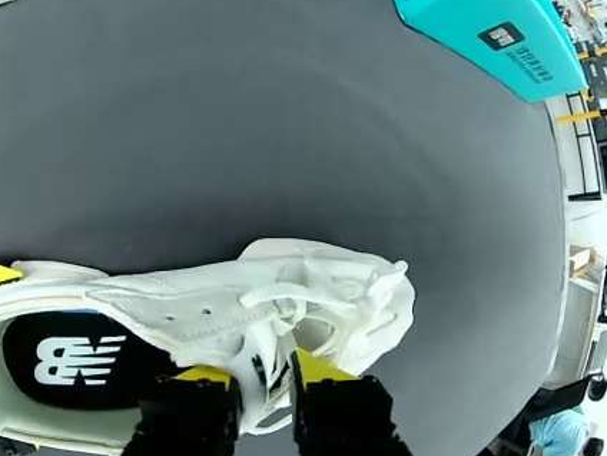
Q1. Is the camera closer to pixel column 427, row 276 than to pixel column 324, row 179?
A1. No

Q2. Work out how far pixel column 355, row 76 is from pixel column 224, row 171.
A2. Around 0.15 meters

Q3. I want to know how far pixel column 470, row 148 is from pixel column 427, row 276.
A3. Around 0.17 meters

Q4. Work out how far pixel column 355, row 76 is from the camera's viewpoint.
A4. Around 0.25 meters

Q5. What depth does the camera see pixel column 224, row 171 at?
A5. Around 0.19 meters

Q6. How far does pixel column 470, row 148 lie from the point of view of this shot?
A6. Around 0.32 meters

